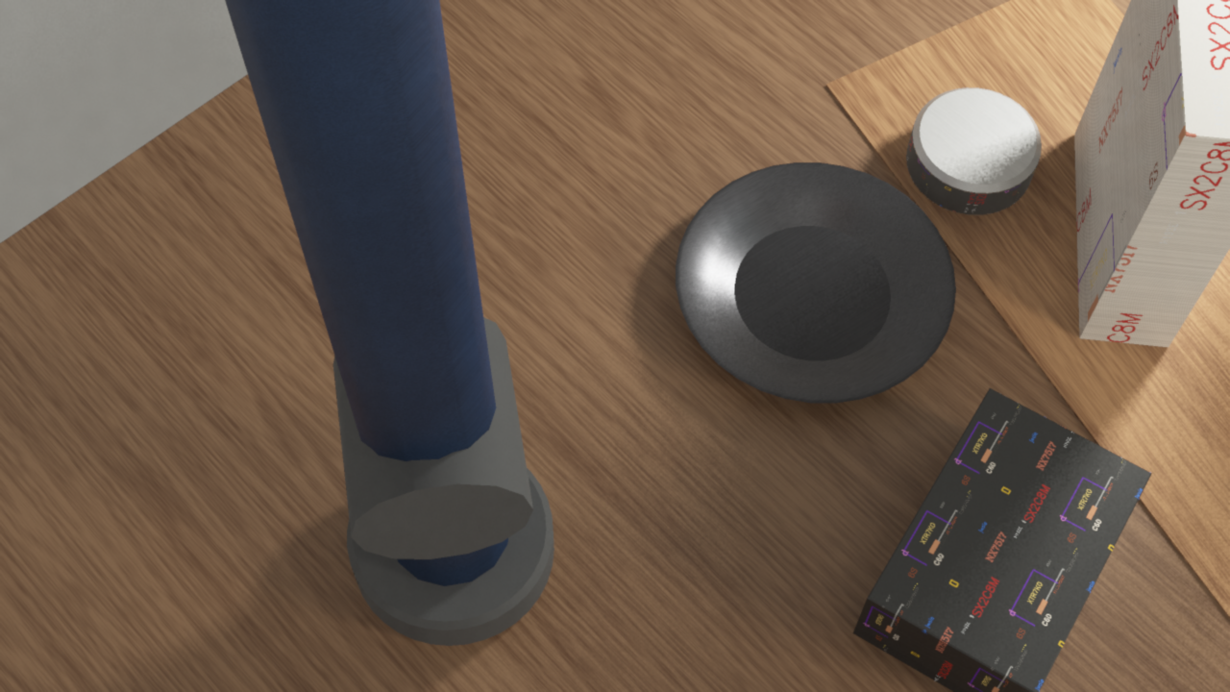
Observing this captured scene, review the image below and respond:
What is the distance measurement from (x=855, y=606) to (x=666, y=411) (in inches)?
6.63

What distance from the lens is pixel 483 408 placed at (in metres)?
0.81

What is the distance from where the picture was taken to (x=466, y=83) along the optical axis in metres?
1.18

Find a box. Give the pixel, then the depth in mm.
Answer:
(1001,552), 953 mm

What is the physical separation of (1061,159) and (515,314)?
1.270ft

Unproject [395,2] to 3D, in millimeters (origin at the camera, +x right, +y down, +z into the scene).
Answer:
(-70, -109, 538)

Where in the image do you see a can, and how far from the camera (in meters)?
(973, 151), 1.112 meters

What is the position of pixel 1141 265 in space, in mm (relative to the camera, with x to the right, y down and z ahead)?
(311, -47, 1004)

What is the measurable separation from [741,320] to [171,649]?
40.3 centimetres

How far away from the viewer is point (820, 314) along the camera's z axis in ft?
3.58

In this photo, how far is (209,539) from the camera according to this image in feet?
3.34

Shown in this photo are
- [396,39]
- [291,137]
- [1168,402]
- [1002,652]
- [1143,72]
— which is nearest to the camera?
[396,39]

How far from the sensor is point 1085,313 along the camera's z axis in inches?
42.36

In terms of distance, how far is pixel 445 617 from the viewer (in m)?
0.96

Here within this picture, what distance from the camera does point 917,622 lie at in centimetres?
93.2

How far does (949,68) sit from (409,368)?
0.59 metres

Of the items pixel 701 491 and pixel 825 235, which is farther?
pixel 825 235

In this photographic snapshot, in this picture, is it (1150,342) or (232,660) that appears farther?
(1150,342)

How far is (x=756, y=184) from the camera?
1120 mm
